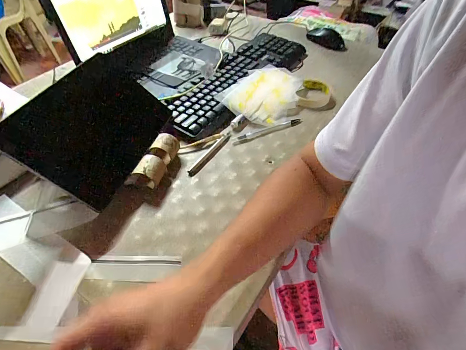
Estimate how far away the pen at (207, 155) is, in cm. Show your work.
Edges: (230, 133), (188, 175)
Real size parallel to the image plane ≈ 11.0 cm
Size in pixels = √((230 − 188)² + (175 − 133)²) = 59 px
Focal length ≈ 290 px
Depth = focal length × real size ÷ size in pixels = 290 × 11.0 ÷ 59 = 54.1 cm
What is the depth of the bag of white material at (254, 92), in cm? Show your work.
Edges: (235, 115), (295, 75)
Real size parallel to the image plane ≈ 15.8 cm
Size in pixels = √((295 − 235)² + (115 − 75)²) = 72 px
Depth = focal length × real size ÷ size in pixels = 290 × 15.8 ÷ 72 = 63.6 cm
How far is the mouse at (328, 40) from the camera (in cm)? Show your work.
Edges: (307, 31), (346, 48)
Real size parallel to the image plane ≈ 11.9 cm
Size in pixels = √((346 − 307)² + (48 − 31)²) = 43 px
Depth = focal length × real size ÷ size in pixels = 290 × 11.9 ÷ 43 = 80.3 cm
